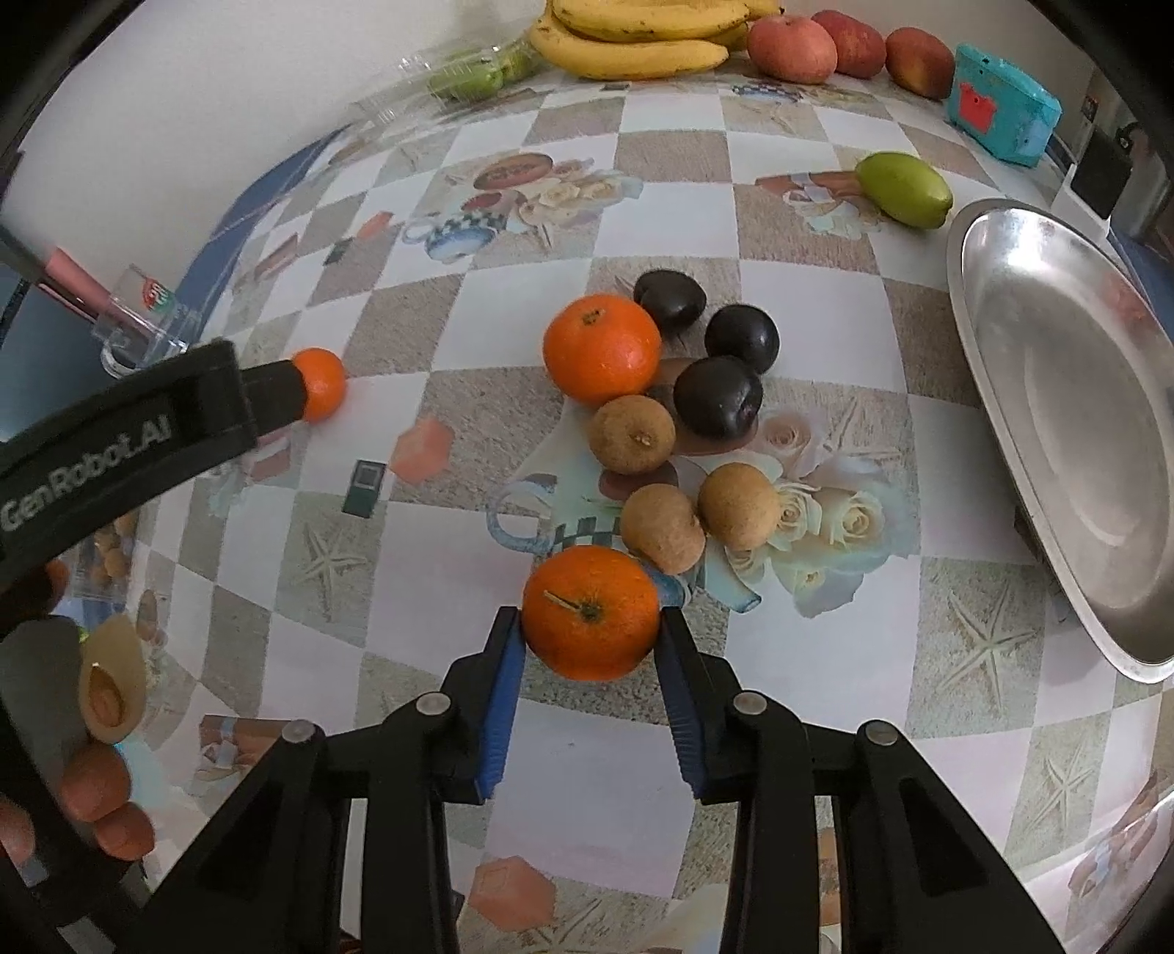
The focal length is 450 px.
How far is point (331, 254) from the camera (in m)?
0.25
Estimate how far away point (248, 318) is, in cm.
25.9
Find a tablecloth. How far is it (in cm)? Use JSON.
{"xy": [807, 309], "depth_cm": 15.2}
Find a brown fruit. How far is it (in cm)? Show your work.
Pixel: (662, 528)
Edge pixels: (630, 495), (697, 562)
Span in the image = √((697 - 630)² + (562 - 495)²) = 95 px
Actual span ≈ 2.7 cm
Distance from the camera = focal length · actual span / span in the image = 450 · 2.7 / 95 = 12.8 cm
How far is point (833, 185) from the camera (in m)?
0.17
